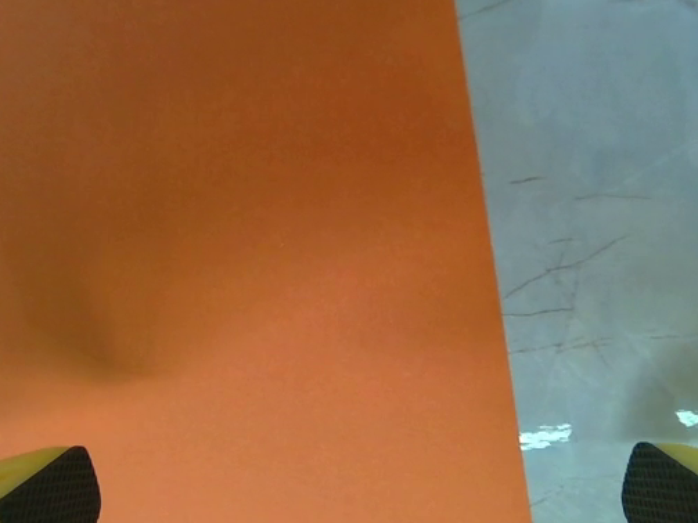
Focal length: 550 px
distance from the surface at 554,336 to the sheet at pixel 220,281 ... 5.7 cm
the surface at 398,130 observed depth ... 7.8 cm
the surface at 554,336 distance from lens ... 9.0 cm
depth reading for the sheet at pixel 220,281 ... 9.3 cm
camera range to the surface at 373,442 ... 10.6 cm
